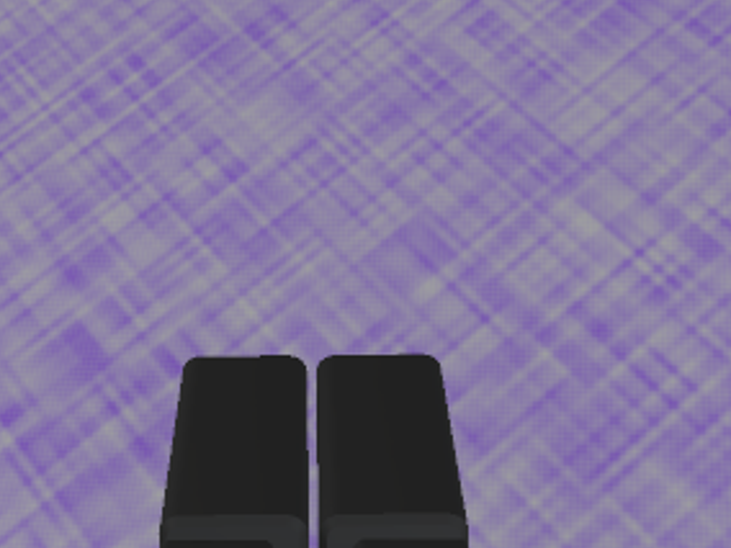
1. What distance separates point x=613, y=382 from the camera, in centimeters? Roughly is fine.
13
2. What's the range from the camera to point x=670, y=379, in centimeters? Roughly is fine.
13
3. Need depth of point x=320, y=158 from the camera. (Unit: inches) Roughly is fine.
6
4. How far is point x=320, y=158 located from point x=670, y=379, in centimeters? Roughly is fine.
4
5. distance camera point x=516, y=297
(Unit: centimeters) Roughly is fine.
14
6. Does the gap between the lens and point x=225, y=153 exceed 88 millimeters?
yep
